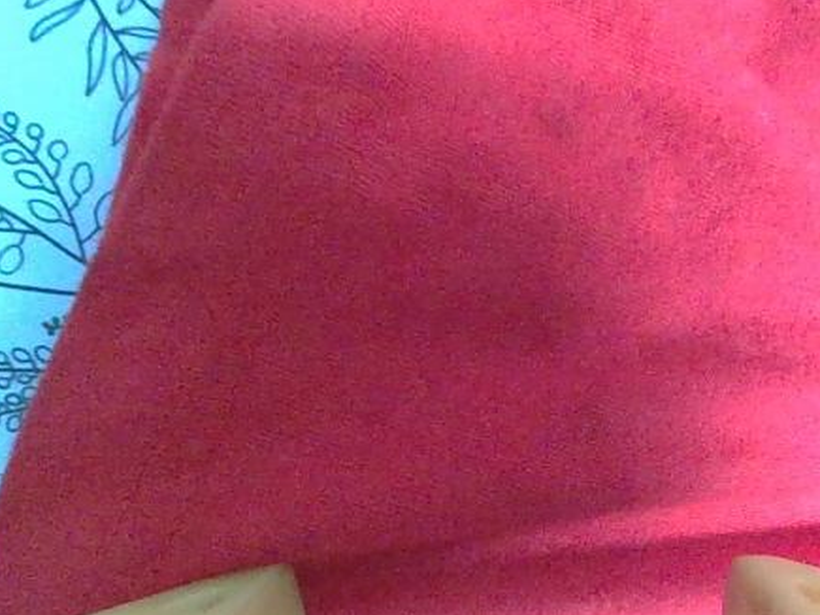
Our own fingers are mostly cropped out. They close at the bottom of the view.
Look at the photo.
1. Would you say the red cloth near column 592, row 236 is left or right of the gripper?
right
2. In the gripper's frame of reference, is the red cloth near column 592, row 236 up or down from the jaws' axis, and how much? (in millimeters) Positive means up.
39
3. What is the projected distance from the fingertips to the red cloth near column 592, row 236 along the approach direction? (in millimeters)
25
